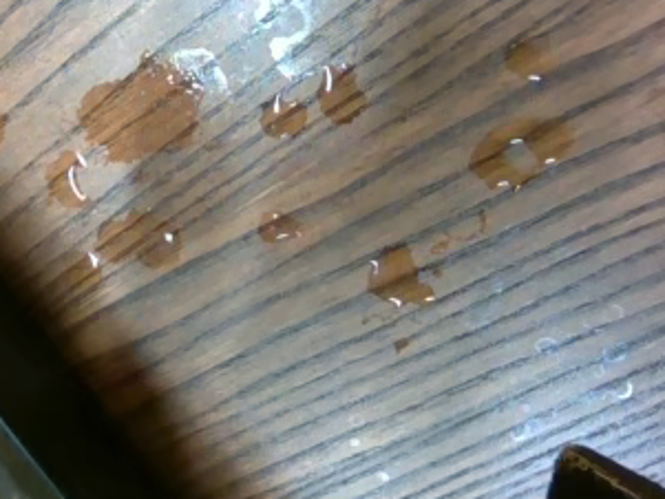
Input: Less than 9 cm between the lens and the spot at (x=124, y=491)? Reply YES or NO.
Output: NO
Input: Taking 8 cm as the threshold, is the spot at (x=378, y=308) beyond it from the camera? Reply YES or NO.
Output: YES
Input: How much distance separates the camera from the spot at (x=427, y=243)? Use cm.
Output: 17.2 cm
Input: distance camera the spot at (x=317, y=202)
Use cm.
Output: 16.9 cm
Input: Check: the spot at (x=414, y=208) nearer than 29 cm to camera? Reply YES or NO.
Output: YES
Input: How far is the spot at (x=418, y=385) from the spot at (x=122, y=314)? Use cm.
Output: 7.6 cm
